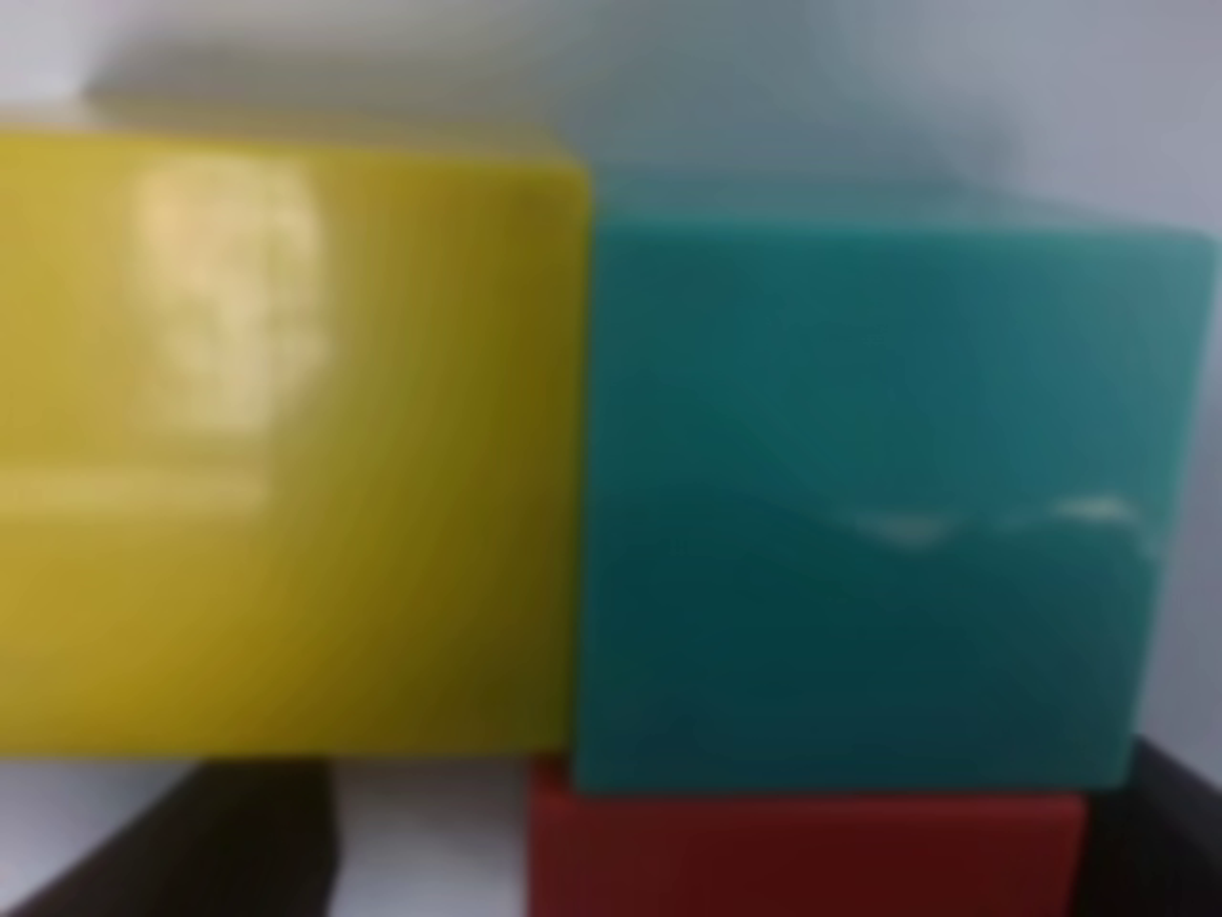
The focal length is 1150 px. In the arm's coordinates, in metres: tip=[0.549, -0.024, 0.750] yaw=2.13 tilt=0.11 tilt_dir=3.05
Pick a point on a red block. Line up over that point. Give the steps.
Red block: at (804, 851)
Spot straight below the gripper: (651, 760)
Offset right in the picture ≈ 0.009 m
Offset up in the picture ≈ 0.009 m, after correcting for the viewing angle (in raw pixels, the point is below the landing spot)
Picture right, in the arm's axes = (cos(yaw), sin(yaw)) = (cos(2.13), sin(2.13)) = (-0.531, 0.848)
Picture up, in the arm's axes = (-sin(yaw), cos(yaw)) = (-0.848, -0.531)
Move = offset right × picture right + offset up × picture up = 0.009 × (-0.531, 0.848) + 0.009 × (-0.848, -0.531) = (-0.012, 0.003) m
Target = tip + move = (0.549, -0.024) + (-0.012, 0.003) = (0.537, -0.021) m
Distance to move = √((-0.012)² + 0.003²) = 0.012 m
Lined up already (within 0.02 m)? 0.012 < 0.02, so yes
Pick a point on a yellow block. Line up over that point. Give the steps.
Yellow block: at (289, 442)
Spot straight below the gripper: (651, 760)
Offset right in the picture ≈ -0.029 m
Offset up in the picture ≈ 0.043 m
Picture right, in the arm's axes = (cos(yaw), sin(yaw)) = (cos(2.13), sin(2.13)) = (-0.531, 0.848)
Picture up, in the arm's axes = (-sin(yaw), cos(yaw)) = (-0.848, -0.531)
Move = offset right × picture right + offset up × picture up = -0.029 × (-0.531, 0.848) + 0.043 × (-0.848, -0.531) = (-0.021, -0.047) m
Target = tip + move = (0.549, -0.024) + (-0.021, -0.047) = (0.528, -0.071) m
Distance to move = √((-0.021)² + (-0.047)²) = 0.051 m
Lined up already (within 0.02 m)? 0.051 ≥ 0.02, so no
